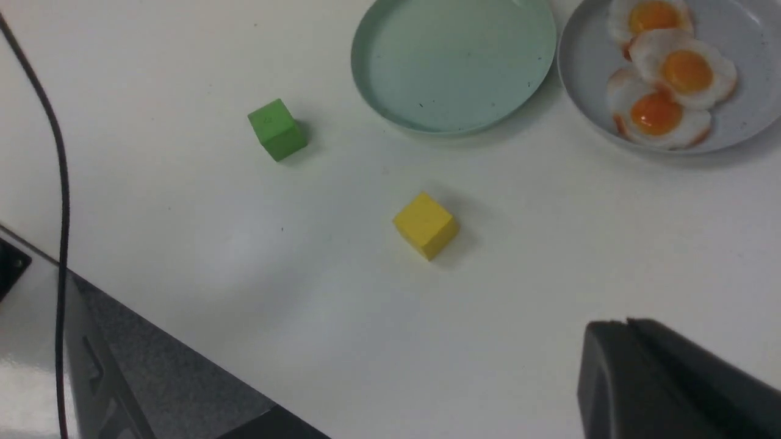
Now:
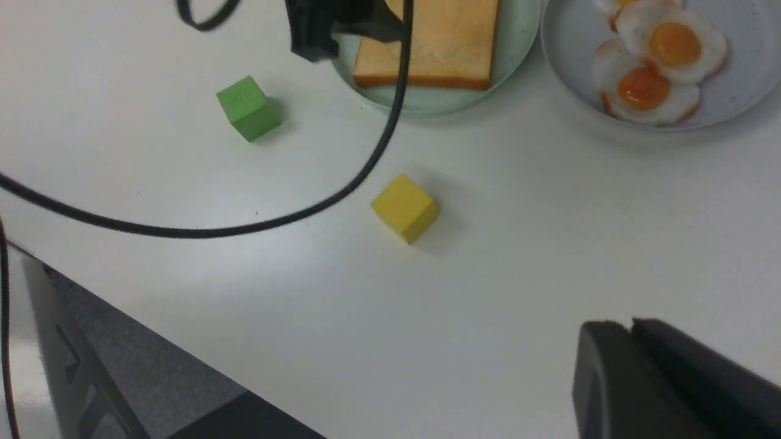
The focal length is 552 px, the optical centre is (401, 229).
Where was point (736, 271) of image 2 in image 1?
[751, 289]
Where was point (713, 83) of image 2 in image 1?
[724, 108]
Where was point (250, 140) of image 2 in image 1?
[277, 160]
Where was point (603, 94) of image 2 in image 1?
[617, 118]
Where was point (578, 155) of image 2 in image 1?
[594, 175]
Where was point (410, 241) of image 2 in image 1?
[430, 257]
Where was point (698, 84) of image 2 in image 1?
[709, 110]
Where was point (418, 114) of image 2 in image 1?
[439, 136]
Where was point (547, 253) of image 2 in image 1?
[564, 270]
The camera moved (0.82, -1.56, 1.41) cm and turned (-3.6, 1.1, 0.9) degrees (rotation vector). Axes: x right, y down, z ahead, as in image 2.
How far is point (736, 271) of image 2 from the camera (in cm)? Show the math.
In image 1: (751, 289)
Lens distortion: small
Corrected for the turn = (751, 289) rotated by (3.6, -1.1, -0.9) degrees = (735, 248)
Disparity in y = 248 - 271 = -23 px
Pixels from centre = 248 - 229 = 19 px
Depth = (focal length * move down - pixels from centre * move ahead) / disparity = (552 * (-1.56) - 19 * 1.41) / (-23) = (-861.12 - 26.79) / (-23) = -887.91 / (-23) = 38.6 cm
